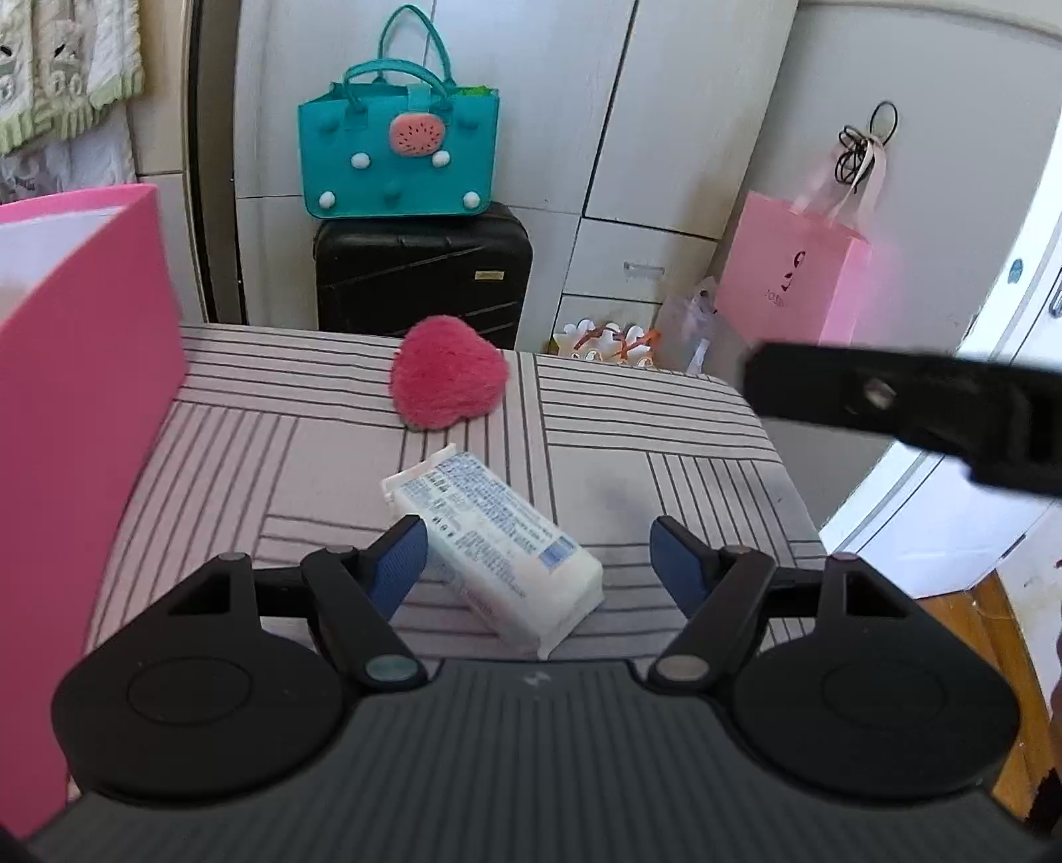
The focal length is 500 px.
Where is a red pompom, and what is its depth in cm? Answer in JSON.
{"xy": [448, 376], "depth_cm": 23.1}
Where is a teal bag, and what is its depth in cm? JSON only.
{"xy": [381, 148], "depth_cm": 62.8}
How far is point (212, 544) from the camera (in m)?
0.166
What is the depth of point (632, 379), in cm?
31.0
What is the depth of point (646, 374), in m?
0.316
